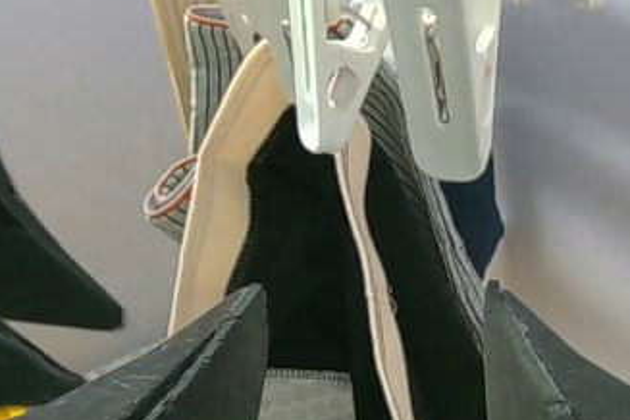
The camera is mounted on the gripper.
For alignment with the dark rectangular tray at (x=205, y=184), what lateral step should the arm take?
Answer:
I can't tell, because I don't see any dark rectangular tray.
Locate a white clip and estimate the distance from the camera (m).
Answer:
(x=328, y=72), 0.195 meters
